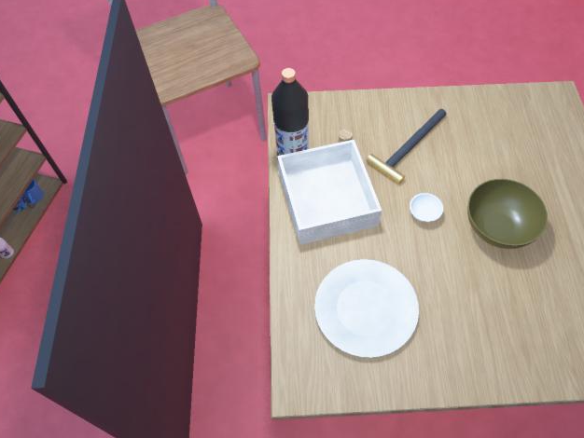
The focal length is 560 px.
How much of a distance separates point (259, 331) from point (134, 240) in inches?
32.35

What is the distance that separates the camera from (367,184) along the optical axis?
139.7 centimetres

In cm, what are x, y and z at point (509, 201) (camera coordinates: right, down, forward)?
(55.4, -4.4, 140.4)

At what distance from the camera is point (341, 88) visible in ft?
8.756

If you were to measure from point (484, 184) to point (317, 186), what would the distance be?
42.3 centimetres

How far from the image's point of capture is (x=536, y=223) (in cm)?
135.0

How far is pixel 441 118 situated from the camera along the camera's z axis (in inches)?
61.47

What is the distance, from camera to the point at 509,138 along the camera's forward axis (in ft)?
5.037

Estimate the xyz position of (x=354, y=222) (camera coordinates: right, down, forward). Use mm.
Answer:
(153, 8, 1359)

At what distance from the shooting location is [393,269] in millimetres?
1327

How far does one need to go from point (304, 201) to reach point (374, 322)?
1.202ft

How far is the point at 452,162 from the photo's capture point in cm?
150.0

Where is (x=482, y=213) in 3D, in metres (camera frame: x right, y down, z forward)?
(0.485, -0.013, 1.406)

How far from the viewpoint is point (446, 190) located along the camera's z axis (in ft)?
4.772

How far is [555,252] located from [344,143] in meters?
0.588

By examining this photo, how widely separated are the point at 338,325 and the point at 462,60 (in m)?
1.943

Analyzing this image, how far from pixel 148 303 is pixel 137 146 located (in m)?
0.404

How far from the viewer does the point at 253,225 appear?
90.47 inches
